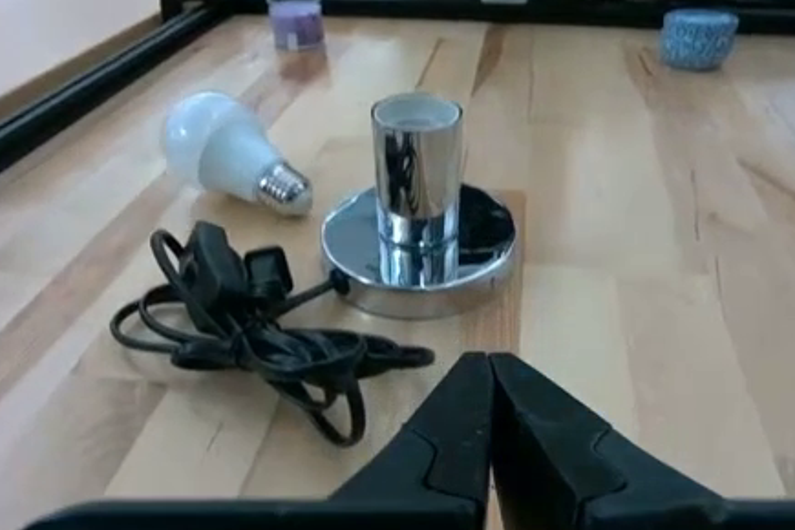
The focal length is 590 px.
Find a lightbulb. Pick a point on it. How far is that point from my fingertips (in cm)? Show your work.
Where the fingertips would meet: pixel (489, 378), depth ≈ 11.0 cm
Lightbulb: pixel (223, 156), depth ≈ 31.6 cm
Ahead = object depth - fingertip depth = 31.6 - 11.0 = 20.6 cm
Right of the fingertips ≈ -12.3 cm
Down from the fingertips ≈ -8.2 cm
Total distance = √(ahead² + right² + down²) = √(20.6² + (-12.3)² + (-8.2)²) = 25.4 cm
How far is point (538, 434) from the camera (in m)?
0.073
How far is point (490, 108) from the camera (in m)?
0.450
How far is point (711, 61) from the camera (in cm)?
50.5
